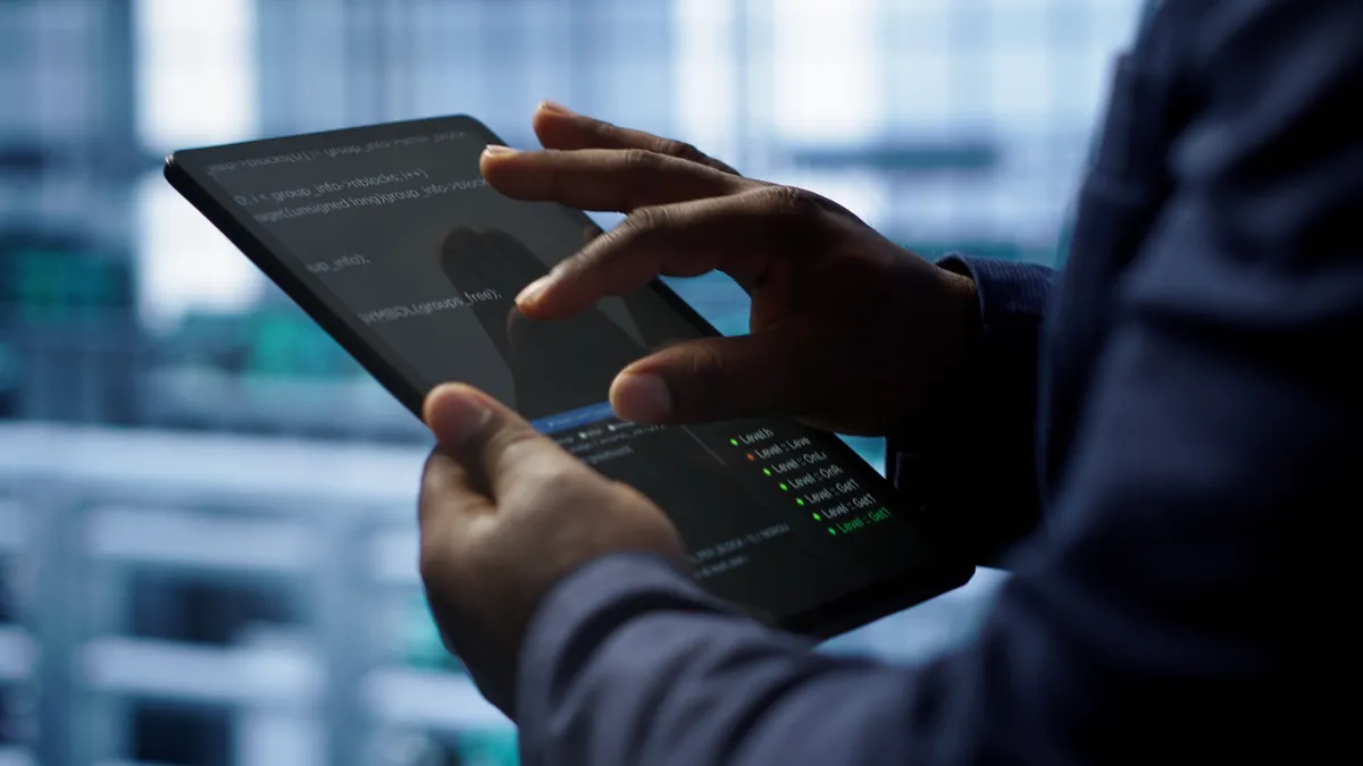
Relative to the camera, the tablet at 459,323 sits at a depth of 22.3 inches.
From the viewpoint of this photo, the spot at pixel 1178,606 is 15.7 inches away.
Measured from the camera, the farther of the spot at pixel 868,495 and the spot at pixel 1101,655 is the spot at pixel 868,495.
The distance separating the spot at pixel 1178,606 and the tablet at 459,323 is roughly 9.6 inches.
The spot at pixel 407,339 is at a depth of 21.8 inches.
